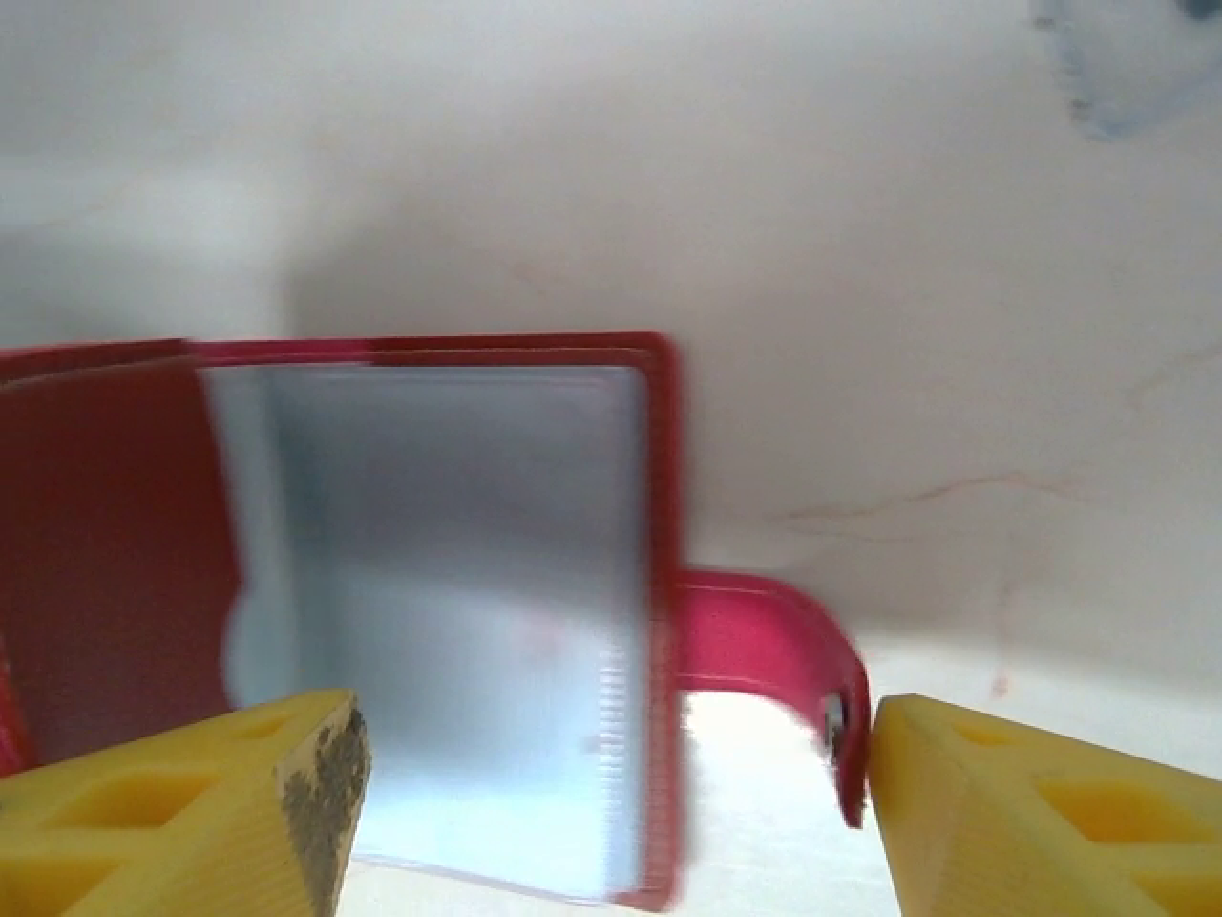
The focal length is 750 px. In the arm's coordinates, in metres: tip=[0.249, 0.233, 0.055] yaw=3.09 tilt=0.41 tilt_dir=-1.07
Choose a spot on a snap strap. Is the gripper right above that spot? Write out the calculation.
Snap strap: pixel (764, 640)
Where the gripper would land: (667, 620)
Gap right in the picture ≈ 0.017 m
Gap up in the picture ≈ -0.002 m
Picture right, in the arm's axes = (cos(yaw), sin(yaw)) = (cos(3.09), sin(3.09)) = (-0.999, 0.052)
Picture up, in the arm's axes = (-sin(yaw), cos(yaw)) = (-0.052, -0.999)
Move = gap right × picture right + gap up × picture up = 0.017 × (-0.999, 0.052) + (-0.002) × (-0.052, -0.999) = (-0.017, 0.003) m
Goal = tip + move = (0.249, 0.233) + (-0.017, 0.003) = (0.232, 0.236) m
Length of the move = √((-0.017)² + 0.003²) = 0.017 m
Lined up (within 0.02 m)? 0.017 < 0.02, so yes
